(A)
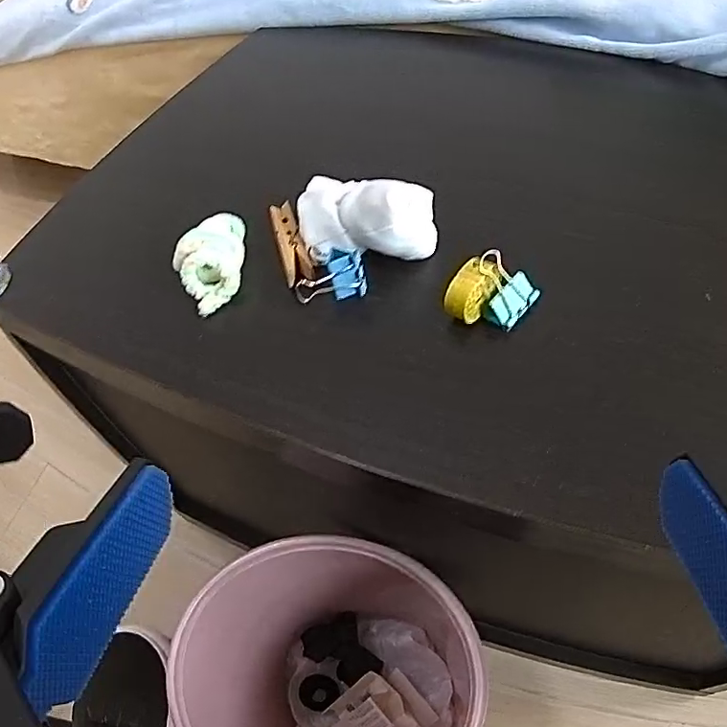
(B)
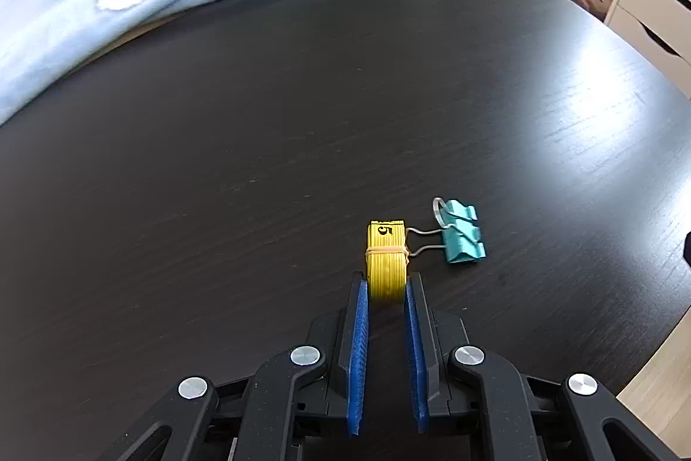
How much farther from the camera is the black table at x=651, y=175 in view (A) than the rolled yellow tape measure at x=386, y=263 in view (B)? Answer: 0.215 meters
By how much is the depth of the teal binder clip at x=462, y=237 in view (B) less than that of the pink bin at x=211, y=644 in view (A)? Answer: 0.209 meters
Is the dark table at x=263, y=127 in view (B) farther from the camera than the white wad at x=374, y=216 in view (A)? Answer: no
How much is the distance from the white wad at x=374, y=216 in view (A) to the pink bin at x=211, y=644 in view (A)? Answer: 0.328 meters
